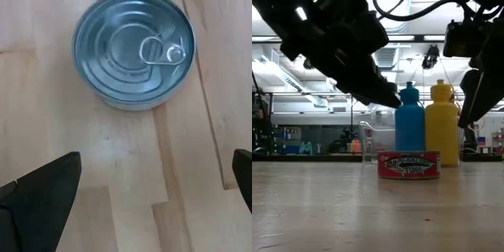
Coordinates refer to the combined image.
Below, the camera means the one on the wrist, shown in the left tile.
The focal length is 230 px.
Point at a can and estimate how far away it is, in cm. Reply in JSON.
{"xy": [133, 52], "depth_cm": 16.3}
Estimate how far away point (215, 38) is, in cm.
19.3
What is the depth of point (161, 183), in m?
0.178
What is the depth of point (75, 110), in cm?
18.5
